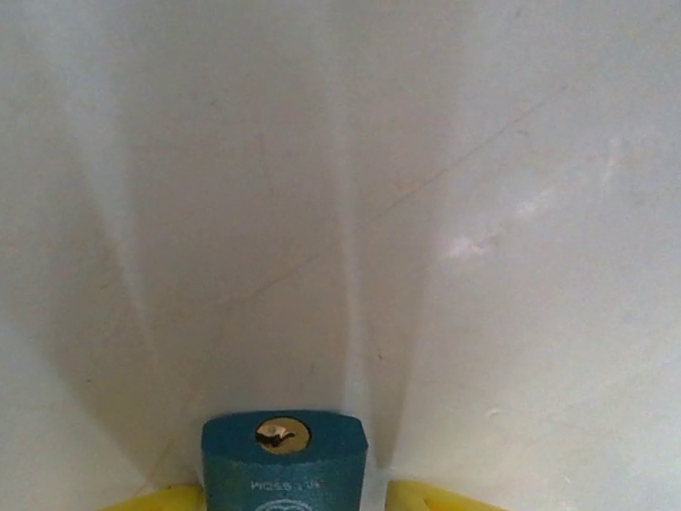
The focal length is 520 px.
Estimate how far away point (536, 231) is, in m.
0.07
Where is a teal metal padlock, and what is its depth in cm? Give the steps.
Position in the image: (283, 470)
Opposite edges: (207, 507), (358, 507)
Apparent span = 358 - 207 = 151 px
Physical span ≈ 2.3 cm
Depth = focal length · physical span / apparent span = 520 · 2.3 / 151 = 7.9 cm
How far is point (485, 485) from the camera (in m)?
0.10
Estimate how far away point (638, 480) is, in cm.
9.8
